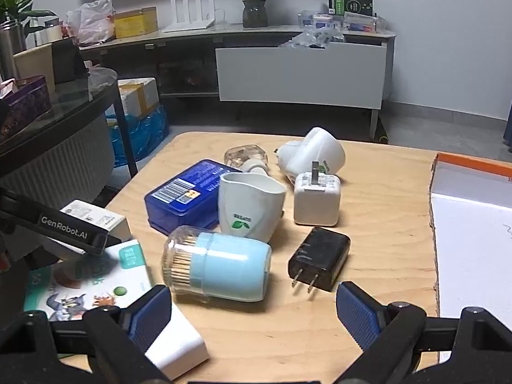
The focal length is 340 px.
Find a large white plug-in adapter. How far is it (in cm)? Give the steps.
Pixel: (316, 190)
Opposite edges: (294, 193), (340, 194)
Size in the image = sqrt((340 - 294)^2 + (194 - 193)^2) = 46 px
Real size ≈ 3.7 cm
Depth = focal length * real size / size in the image = 340 * 3.7 / 46 = 27.3 cm
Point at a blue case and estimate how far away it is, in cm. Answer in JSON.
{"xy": [186, 199], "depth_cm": 27.1}
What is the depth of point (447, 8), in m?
1.124
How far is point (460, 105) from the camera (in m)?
1.372
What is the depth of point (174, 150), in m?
0.428
